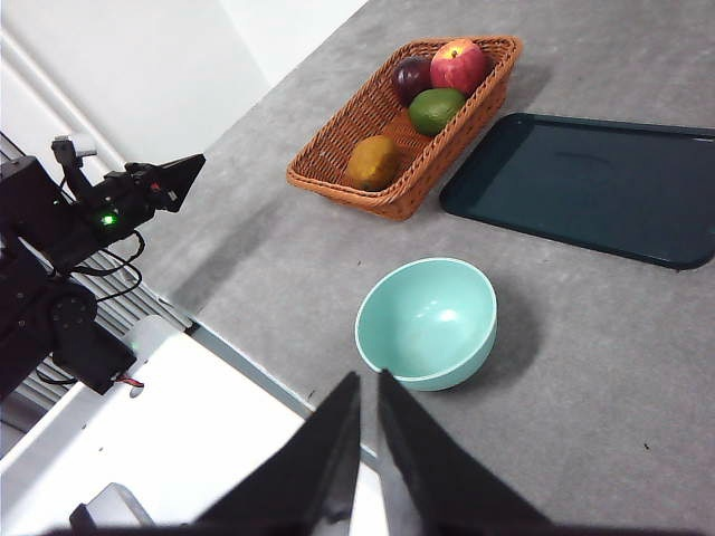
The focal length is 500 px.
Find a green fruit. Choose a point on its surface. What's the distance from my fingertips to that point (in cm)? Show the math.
Where the fingertips would meet: pixel (370, 387), depth ≈ 12.3 cm
Green fruit: pixel (432, 106), depth ≈ 59.5 cm
Forward = object depth - fingertip depth = 59.5 - 12.3 = 47.2 cm
Right of the fingertips ≈ 7.7 cm
Down from the fingertips ≈ -21.9 cm
Straight-line distance = sqrt(forward^2 + right^2 + down^2) = sqrt(47.2^2 + 7.7^2 + (-21.9)^2) = 52.6 cm
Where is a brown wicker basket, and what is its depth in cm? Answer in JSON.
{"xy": [373, 112], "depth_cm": 68.9}
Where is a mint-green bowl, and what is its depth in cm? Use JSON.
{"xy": [426, 323], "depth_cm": 46.7}
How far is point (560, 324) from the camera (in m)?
0.42
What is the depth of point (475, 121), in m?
0.59
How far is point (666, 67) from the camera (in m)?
0.56
